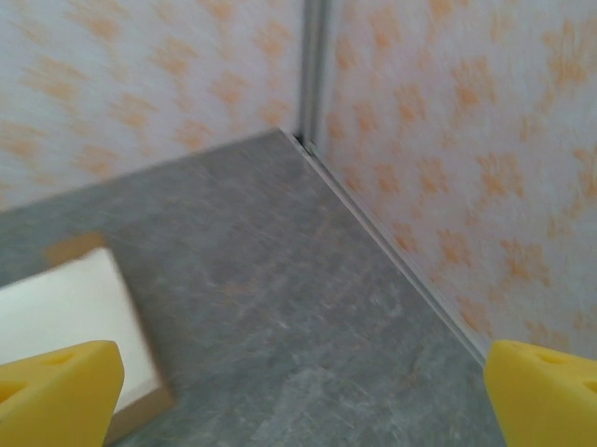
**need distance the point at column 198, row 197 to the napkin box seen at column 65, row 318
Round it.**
23 cm.

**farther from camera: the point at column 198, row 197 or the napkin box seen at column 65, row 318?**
The point at column 198, row 197.

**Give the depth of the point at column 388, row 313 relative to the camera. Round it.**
43 cm.

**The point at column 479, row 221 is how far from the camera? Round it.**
40 cm.

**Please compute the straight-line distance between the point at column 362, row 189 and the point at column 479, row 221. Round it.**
23 cm.

